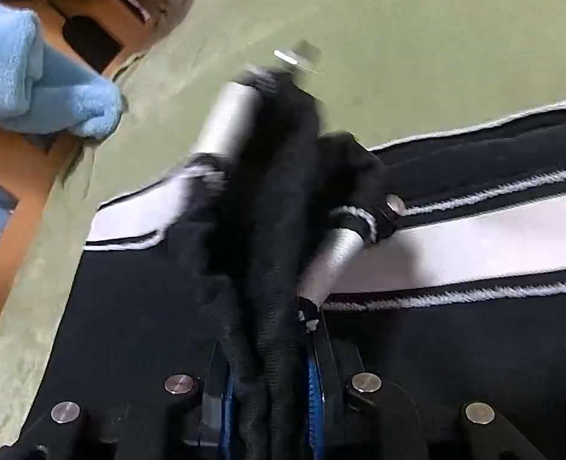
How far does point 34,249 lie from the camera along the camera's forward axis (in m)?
0.540

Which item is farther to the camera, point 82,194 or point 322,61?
point 82,194

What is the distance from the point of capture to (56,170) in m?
0.644

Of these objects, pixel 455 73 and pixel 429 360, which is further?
pixel 455 73

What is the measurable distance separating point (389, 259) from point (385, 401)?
97 mm

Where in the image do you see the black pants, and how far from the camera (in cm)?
(539, 349), 10.7 cm

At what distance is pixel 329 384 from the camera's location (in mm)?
83

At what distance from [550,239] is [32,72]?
0.701 metres

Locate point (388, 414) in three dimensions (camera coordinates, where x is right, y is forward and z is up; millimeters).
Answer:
(23, 71, -39)

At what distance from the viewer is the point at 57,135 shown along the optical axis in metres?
0.656

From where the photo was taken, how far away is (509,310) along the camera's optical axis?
0.400 ft

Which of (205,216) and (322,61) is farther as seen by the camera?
(322,61)

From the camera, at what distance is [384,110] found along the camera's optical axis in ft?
0.758

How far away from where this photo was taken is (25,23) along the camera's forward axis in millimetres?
448

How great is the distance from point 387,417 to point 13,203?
0.739 metres

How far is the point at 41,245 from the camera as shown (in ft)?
1.715

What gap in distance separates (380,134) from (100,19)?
0.910 meters

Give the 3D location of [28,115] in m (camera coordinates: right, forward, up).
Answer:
(-0.452, 0.529, 0.200)
